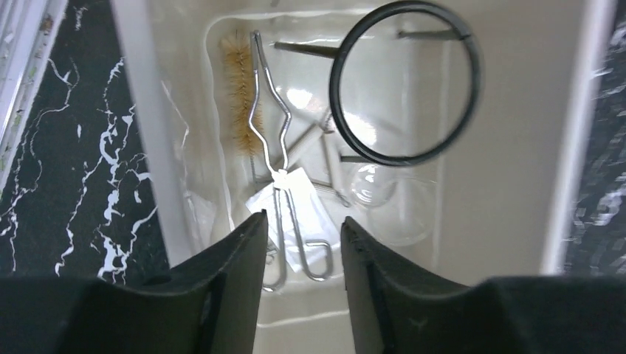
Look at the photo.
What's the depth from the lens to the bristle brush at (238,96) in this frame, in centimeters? That's 26.4 centimeters.
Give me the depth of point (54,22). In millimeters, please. The depth is 233 millimeters.
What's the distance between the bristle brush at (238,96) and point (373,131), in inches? approx 4.8 inches
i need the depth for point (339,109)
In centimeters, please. The camera is 15.7 centimeters from point (339,109).
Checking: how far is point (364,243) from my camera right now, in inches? Point (364,243) sits about 4.1 inches away.
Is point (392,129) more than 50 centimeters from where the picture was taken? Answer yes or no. no
